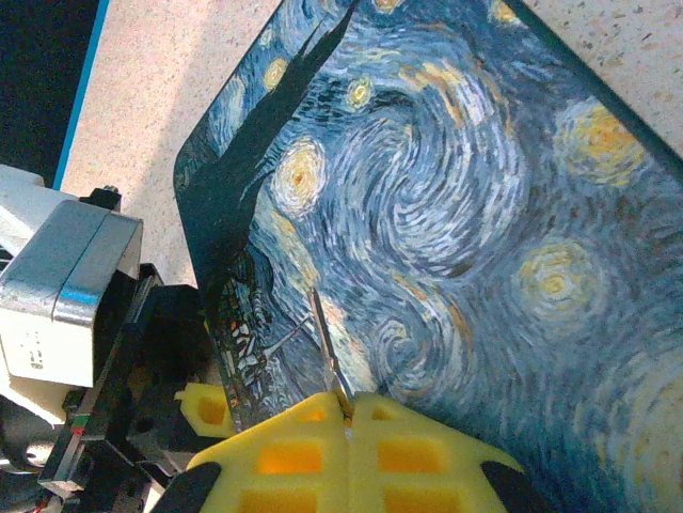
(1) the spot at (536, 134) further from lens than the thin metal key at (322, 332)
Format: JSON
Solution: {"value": false}
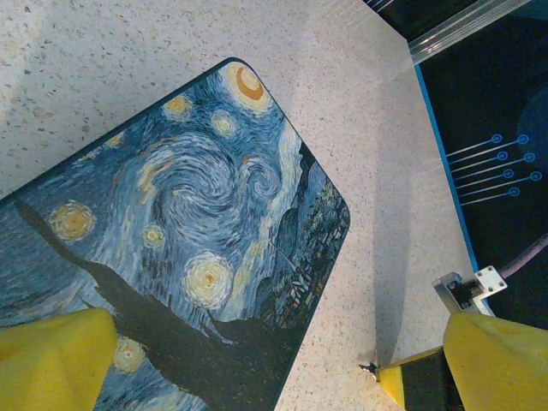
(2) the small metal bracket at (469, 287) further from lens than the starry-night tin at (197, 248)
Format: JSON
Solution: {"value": true}
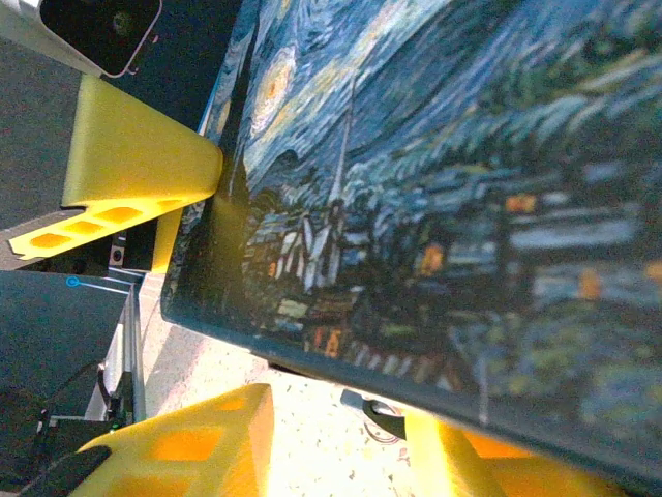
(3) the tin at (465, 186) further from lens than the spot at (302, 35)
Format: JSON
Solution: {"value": false}
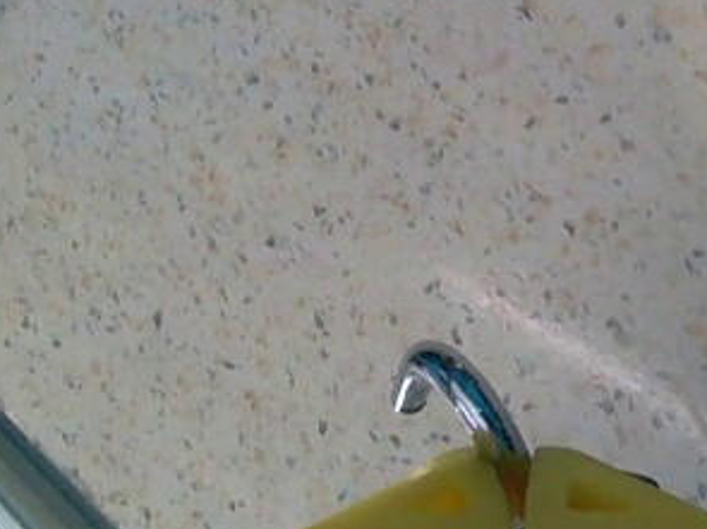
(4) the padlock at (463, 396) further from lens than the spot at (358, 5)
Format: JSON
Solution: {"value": false}
